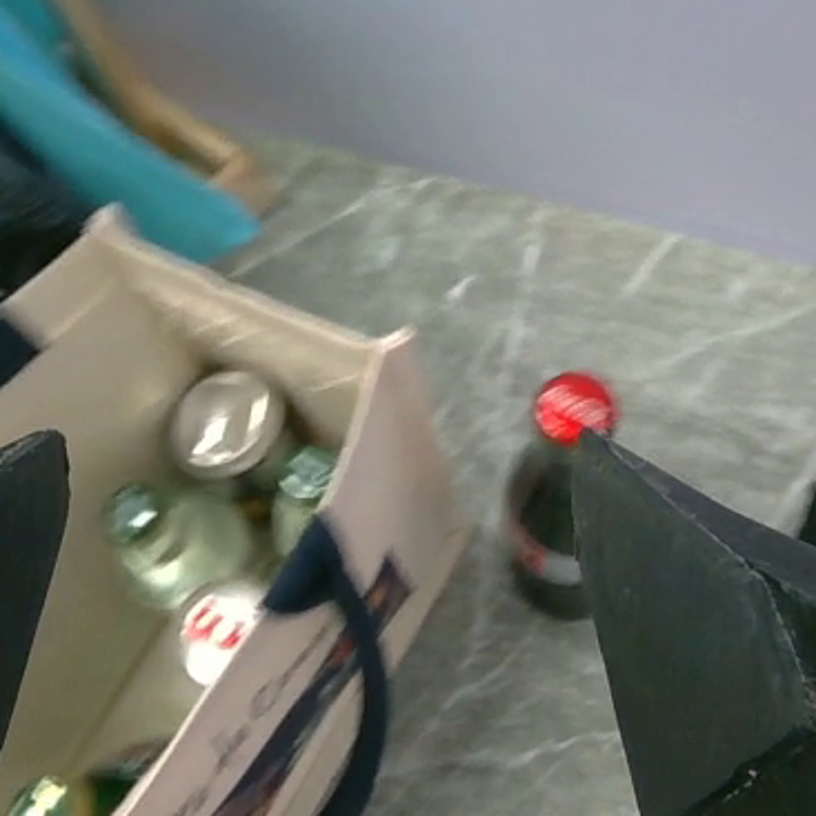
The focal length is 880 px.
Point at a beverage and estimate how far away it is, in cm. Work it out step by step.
Pixel: (187, 539)
Edge pixels: (120, 560), (236, 509)
Span in pixels = sqrt((236 - 120)**2 + (560 - 509)**2) = 127 px
Real span ~ 6.3 cm
Distance from the camera = focal length * real span / span in pixels = 880 * 6.3 / 127 = 43.7 cm
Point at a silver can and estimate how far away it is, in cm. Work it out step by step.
Pixel: (232, 416)
Edge pixels: (174, 417), (292, 438)
Span in pixels = sqrt((292 - 174)**2 + (438 - 417)**2) = 120 px
Real span ~ 5.9 cm
Distance from the camera = focal length * real span / span in pixels = 880 * 5.9 / 120 = 43.3 cm
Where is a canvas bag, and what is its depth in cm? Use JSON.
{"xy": [90, 354], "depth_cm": 38.1}
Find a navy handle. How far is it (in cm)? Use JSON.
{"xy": [316, 576], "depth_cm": 27.4}
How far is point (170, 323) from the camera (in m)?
0.396
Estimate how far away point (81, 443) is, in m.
0.409
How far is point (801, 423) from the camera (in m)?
0.516
